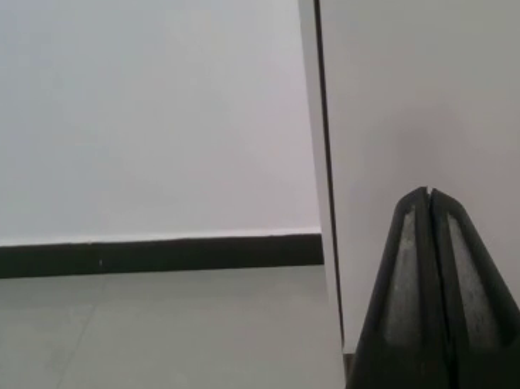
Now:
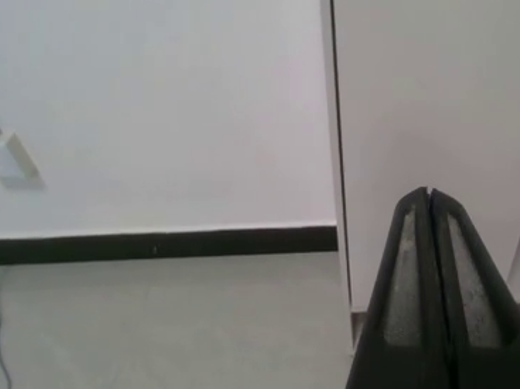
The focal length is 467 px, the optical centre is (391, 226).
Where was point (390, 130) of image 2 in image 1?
[399, 93]
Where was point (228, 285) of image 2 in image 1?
[191, 307]
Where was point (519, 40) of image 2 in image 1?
out of view
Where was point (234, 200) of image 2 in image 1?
[197, 201]
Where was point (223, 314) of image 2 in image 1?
[181, 346]
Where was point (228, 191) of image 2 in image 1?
[189, 190]
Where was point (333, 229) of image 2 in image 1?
[318, 238]
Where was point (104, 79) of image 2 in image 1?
[8, 38]
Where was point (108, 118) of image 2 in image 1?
[22, 92]
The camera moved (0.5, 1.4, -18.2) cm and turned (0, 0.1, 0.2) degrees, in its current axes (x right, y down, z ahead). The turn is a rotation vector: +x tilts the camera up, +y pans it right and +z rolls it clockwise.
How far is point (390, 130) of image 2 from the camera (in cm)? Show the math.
Match in image 1: (399, 93)
Lens distortion: small
With the camera's turn undone = (399, 93) rotated by (0, -0.1, -0.2) degrees = (398, 93)
Disparity in y = 93 - 130 = -37 px
Pixels from centre = 93 - 226 = -133 px
Depth = (focal length × move down - pixels from centre × move ahead) / disparity = (467 × 1.4 - (-133) × (-18.2)) / (-37) = (653.8 - 2420.6) / (-37) = -1766.8 / (-37) = 47.8 cm
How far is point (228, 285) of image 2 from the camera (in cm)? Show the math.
Match in image 1: (191, 307)
Lens distortion: small
With the camera's turn undone = (191, 307) rotated by (0, -0.1, -0.2) degrees = (190, 308)
Disparity in x = 190 - 228 = -38 px
Pixels from centre = 190 - 391 = -201 px
Depth = (focal length × move right - pixels from centre × move ahead) / disparity = (467 × 0.5 - (-201) × (-18.2)) / (-38) = (233.5 - 3658.2) / (-38) = -3424.7 / (-38) = 90.1 cm
